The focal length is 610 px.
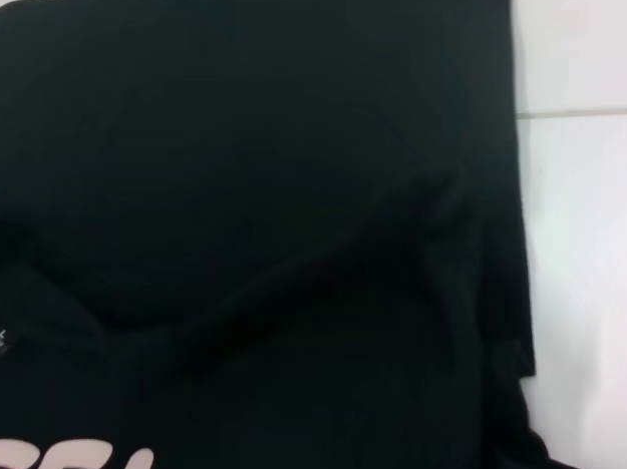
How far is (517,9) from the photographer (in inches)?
13.88

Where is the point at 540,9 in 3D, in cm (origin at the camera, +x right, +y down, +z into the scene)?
(12.8, -12.8, 34.7)

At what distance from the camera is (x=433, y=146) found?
1.028 ft

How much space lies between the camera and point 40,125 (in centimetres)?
42.7

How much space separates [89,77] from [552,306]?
0.353 meters

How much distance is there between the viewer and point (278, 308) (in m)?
0.280

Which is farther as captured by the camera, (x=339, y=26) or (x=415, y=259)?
(x=339, y=26)

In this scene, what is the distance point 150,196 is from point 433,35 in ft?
0.626

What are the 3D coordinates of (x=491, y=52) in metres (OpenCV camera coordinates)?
(0.098, -0.101, 0.339)

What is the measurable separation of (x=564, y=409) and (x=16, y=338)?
0.268 m

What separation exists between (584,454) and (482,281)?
0.078m

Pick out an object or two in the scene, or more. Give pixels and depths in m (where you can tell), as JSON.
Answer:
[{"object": "lettering", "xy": [72, 463]}, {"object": "shirt", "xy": [253, 194], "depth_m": 0.332}]

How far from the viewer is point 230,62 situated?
0.403 m

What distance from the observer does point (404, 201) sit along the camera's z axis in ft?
0.932

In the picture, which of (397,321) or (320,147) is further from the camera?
(320,147)

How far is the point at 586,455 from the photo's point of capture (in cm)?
22.1

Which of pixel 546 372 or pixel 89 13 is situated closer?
pixel 546 372

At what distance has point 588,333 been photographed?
24.3 centimetres
